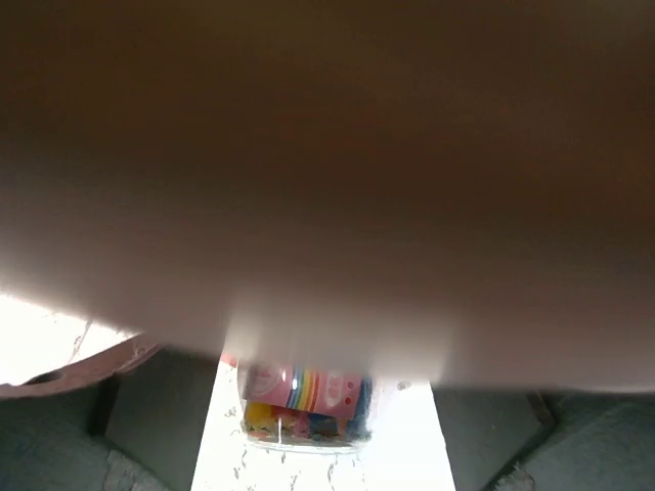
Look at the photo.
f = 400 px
- How far back from the lens is the surface at column 255, row 450?
[1] 30.7 cm [2] 17.6 cm
- 2
- Please determine how far apart the pink-labelled cylinder located at column 308, row 393 and the surface at column 110, row 445 are.
[1] 5.7 cm [2] 10.1 cm [3] 17.9 cm [4] 31.9 cm
- 1
- Answer this for the image: the surface at column 24, row 371 closer to the camera than the surface at column 178, row 472?
[1] No [2] Yes
- 1
- Verify: the surface at column 539, row 425 has smaller depth from the camera than the pink-labelled cylinder located at column 308, row 393.
[1] Yes [2] No
- 1
- I need the actual distance from the surface at column 539, row 425 to the surface at column 24, row 371, not the on-screen one.
[1] 32.1 cm [2] 20.7 cm [3] 77.7 cm [4] 50.0 cm
- 2
- Less than 20 cm from the camera: is that where the surface at column 182, row 369 is?
[1] No [2] Yes
- 2
